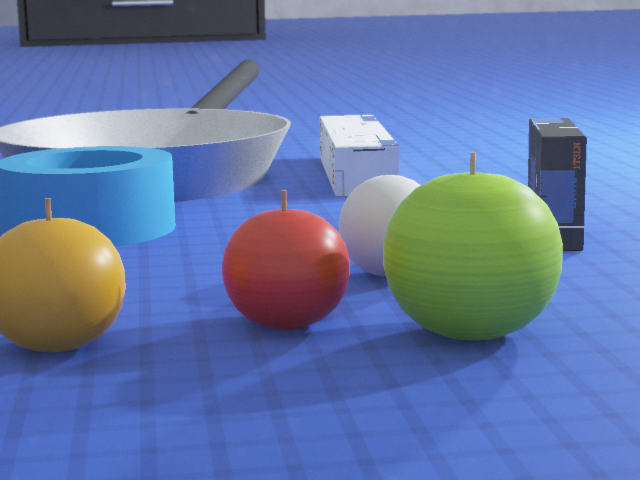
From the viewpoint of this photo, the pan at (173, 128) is 108.9 cm away.
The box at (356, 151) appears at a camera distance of 90.3 cm.
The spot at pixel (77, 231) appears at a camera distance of 54.6 cm.
